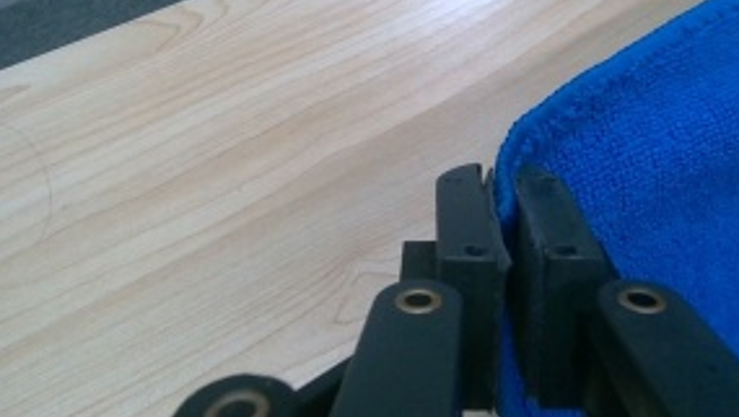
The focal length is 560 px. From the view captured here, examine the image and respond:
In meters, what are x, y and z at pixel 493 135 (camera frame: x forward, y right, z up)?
(0.232, 0.053, 0.031)

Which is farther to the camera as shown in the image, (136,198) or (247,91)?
(247,91)

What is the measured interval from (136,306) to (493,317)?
16.8cm

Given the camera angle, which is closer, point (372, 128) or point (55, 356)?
point (55, 356)

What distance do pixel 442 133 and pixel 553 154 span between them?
0.326ft

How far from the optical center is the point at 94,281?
0.219 meters

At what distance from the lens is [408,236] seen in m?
0.214

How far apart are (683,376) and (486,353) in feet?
0.100

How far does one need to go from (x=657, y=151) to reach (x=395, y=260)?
0.328ft

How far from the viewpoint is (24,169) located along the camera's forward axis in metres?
0.247

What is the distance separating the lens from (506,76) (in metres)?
0.247

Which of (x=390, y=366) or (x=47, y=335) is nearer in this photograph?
(x=390, y=366)

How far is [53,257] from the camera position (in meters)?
0.226

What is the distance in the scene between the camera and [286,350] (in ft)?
0.653

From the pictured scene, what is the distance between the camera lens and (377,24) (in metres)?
0.270

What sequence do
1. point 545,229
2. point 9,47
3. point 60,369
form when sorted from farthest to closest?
point 9,47 → point 60,369 → point 545,229

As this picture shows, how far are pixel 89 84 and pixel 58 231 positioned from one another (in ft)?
0.247

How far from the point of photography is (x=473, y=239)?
0.276 feet

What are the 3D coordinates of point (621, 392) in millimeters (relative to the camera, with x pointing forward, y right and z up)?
(60, 28, -20)

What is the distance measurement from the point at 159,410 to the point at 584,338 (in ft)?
0.528

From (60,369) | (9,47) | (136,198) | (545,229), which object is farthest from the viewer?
(9,47)

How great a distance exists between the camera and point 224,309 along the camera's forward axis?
0.209m

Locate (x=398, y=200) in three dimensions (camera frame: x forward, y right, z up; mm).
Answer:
(222, 12, 3)
